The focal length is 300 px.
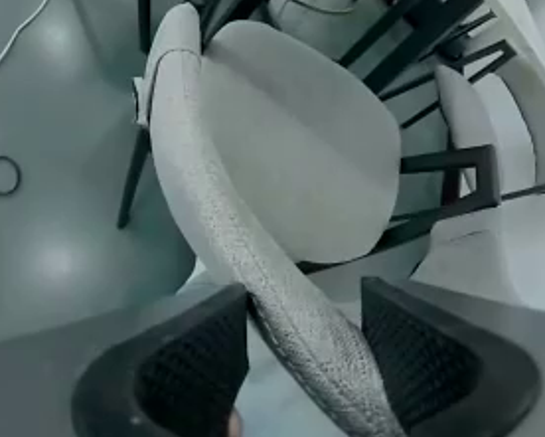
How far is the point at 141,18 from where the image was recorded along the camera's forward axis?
0.626 m

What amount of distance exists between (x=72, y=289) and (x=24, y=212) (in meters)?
0.206

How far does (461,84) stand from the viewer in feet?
2.526

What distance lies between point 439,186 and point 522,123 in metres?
0.501

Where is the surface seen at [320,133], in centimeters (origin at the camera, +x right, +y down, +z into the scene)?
(8.0, -13.9, 47.7)

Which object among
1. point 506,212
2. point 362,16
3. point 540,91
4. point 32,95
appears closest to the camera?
point 32,95

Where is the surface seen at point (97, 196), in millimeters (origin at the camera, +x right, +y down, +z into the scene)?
(-426, -36, 689)

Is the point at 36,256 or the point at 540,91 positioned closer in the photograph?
the point at 36,256

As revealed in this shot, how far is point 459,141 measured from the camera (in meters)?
0.706

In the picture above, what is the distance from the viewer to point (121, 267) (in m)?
0.707

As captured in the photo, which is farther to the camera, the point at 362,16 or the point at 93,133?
the point at 362,16

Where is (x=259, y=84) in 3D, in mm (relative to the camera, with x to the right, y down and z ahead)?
(-22, -203, 423)

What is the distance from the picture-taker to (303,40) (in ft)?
3.436

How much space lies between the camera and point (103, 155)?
0.698m

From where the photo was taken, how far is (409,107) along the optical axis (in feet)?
4.344

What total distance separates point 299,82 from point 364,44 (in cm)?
67.1

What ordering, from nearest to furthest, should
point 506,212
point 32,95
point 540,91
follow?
point 32,95 → point 540,91 → point 506,212

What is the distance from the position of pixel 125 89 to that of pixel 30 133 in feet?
0.888

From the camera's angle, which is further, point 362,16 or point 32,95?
point 362,16

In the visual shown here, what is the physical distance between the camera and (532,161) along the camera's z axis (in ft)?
3.182

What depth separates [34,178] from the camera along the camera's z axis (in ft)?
2.028

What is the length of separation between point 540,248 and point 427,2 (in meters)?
1.493

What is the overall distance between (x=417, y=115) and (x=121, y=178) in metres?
1.178
